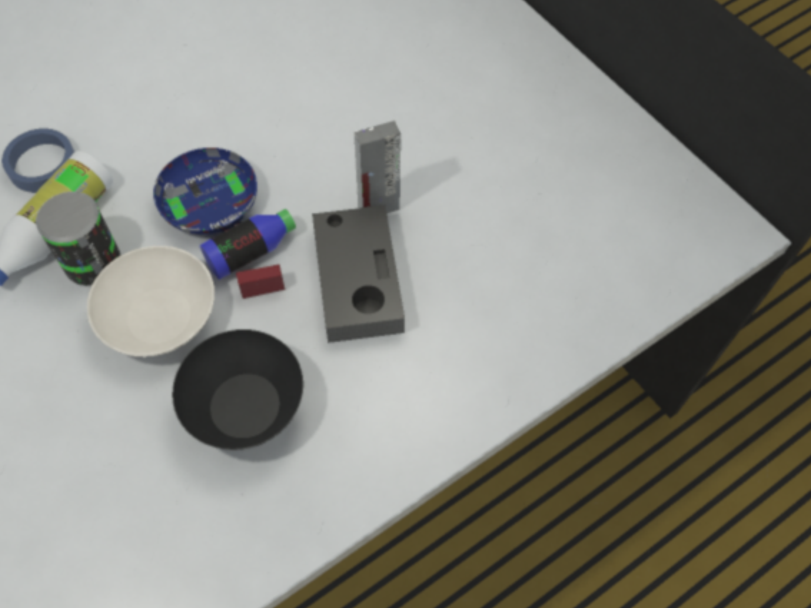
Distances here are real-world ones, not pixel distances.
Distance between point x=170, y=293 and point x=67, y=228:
150 millimeters
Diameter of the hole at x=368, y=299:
41 millimeters
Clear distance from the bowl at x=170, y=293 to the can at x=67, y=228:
12 millimeters
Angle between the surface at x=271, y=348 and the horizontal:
62°
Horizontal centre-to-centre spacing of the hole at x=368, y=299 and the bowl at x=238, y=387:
191 millimeters
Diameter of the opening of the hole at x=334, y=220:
20 millimeters
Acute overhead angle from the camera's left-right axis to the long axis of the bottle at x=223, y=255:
35°
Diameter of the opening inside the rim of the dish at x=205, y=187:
133 millimeters
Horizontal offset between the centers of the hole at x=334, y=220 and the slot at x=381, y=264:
90 millimeters
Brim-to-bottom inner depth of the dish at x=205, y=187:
27 millimeters
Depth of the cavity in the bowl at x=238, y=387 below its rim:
54 millimeters
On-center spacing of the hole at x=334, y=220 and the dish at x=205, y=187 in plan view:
184 millimeters
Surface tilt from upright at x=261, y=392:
90°
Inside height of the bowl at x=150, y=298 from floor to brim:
43 millimeters
